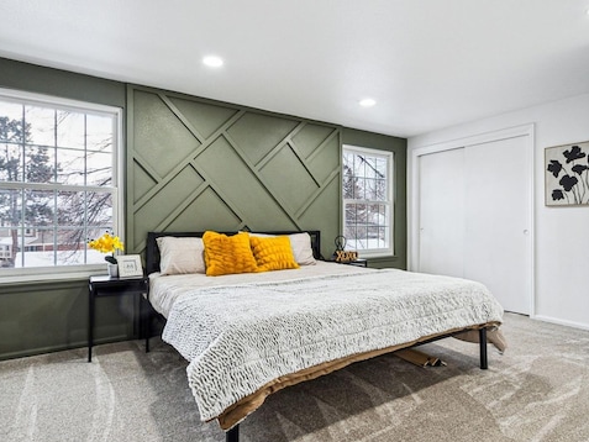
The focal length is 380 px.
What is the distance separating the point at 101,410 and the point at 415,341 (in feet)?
6.30

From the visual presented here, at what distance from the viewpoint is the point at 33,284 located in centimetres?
318

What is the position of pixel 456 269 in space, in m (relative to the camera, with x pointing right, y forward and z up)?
(2.26, 5.19, -0.68)

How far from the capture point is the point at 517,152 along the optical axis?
4.41 m

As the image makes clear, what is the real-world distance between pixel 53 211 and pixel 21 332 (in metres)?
1.03

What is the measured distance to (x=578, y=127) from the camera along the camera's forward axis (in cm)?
387

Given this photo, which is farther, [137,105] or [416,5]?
[137,105]

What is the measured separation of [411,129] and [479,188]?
1.25 m

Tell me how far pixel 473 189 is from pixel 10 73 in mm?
5047

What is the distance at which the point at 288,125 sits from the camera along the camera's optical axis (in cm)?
465

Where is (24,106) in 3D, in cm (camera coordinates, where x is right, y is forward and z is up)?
(-229, 328, 97)

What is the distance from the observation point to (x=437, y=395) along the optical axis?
91.5 inches

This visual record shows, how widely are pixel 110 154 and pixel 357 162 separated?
3.25 metres

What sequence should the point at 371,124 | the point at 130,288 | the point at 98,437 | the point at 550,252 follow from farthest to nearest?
the point at 371,124, the point at 550,252, the point at 130,288, the point at 98,437

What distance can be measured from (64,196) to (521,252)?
15.9ft

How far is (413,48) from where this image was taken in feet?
9.48

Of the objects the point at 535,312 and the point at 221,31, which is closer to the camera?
the point at 221,31

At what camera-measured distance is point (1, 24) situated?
260cm

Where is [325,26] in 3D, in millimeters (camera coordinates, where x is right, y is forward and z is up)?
(213, 2576, 1326)

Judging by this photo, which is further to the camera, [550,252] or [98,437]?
[550,252]

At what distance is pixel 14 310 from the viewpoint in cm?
311

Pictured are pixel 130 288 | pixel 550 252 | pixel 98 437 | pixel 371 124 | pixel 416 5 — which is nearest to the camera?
pixel 98 437
